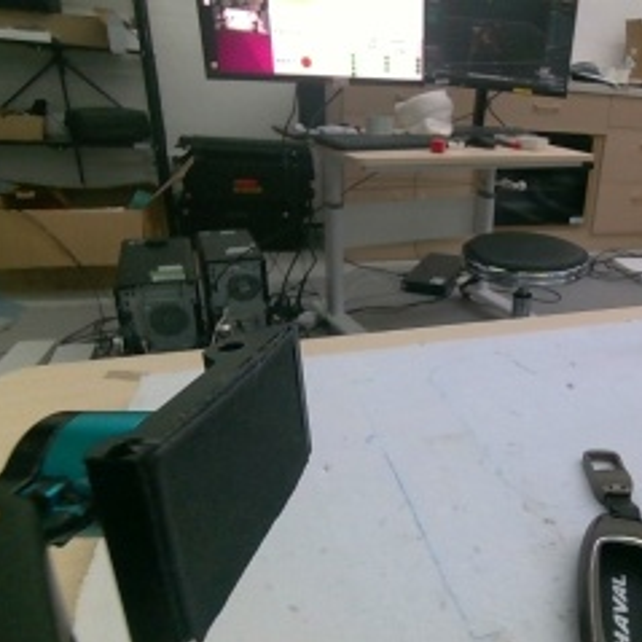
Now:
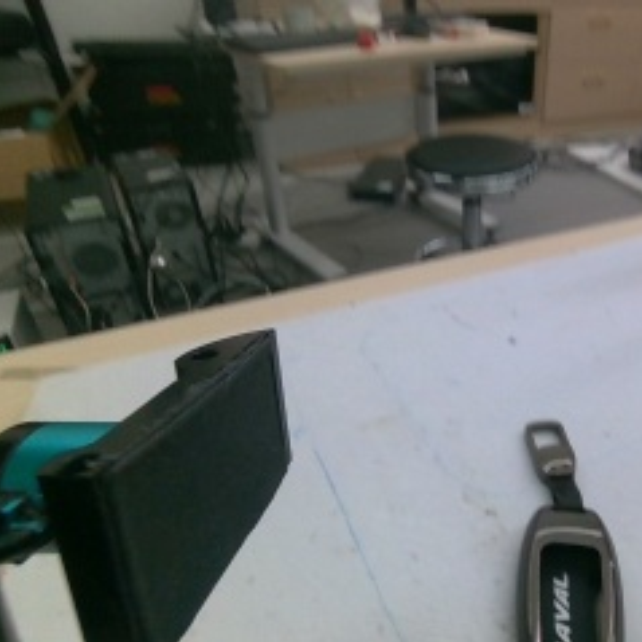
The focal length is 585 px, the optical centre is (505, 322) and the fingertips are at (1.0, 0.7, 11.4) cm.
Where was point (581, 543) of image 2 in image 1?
[640, 546]
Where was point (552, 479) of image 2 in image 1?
[609, 497]
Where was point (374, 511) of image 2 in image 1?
[439, 508]
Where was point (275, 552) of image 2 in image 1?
[346, 531]
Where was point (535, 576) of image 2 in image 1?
[595, 569]
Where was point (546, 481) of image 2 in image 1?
[603, 500]
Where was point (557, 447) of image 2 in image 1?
[614, 472]
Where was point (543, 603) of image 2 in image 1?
[603, 596]
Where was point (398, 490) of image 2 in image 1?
[462, 493]
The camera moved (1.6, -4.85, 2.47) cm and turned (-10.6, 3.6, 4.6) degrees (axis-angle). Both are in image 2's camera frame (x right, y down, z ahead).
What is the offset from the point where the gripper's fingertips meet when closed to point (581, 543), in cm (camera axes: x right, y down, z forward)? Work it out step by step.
In image 1: (640, 546)
Lens distortion: small
Without the rotation = (640, 546) rotated by (10.6, -3.6, -4.6) degrees = (608, 418)
Parallax in y = 418 - 543 = -125 px
Pixels from centre = 418 - 322 = 96 px
Depth = (focal length · move down - pixels from centre · move ahead) / parallax = (585 · (-4.85) - 96 · 2.47) / (-125) = (-2837.25 - 237.12) / (-125) = -3074.37 / (-125) = 24.6 cm
Right of the camera = (x - centre x) · depth / focal length = (581 - 505) · 24.6 / 585 = 3.2 cm
Down from the camera = (y - centre y) · depth / focal length = (543 - 322) · 24.6 / 585 = 9.3 cm
From the fingertips = (right, down, depth) - fingertips = (3.2, 9.3, 24.6) - (1.0, 0.7, 11.4) = (2.2, 8.6, 13.2) cm
Is that point where the fingertips would close? no
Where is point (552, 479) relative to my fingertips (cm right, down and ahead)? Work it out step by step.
In image 1: (609, 497)
Lens distortion: small
Without the rotation = (609, 497) rotated by (10.6, -3.6, -4.6) degrees = (577, 376)
Parallax in y = 376 - 479 = -103 px
Pixels from centre = 376 - 322 = 54 px
Depth = (focal length · move down - pixels from centre · move ahead) / parallax = (585 · (-4.85) - 54 · 2.47) / (-103) = (-2837.25 - 133.38) / (-103) = -2970.63 / (-103) = 28.8 cm
Right of the camera = (x - centre x) · depth / focal length = (552 - 505) · 28.8 / 585 = 2.3 cm
Down from the camera = (y - centre y) · depth / focal length = (479 - 322) · 28.8 / 585 = 7.7 cm
From the fingertips = (right, down, depth) - fingertips = (2.3, 7.7, 28.8) - (1.0, 0.7, 11.4) = (1.3, 7.0, 17.4) cm
Is that point where the fingertips would close? no
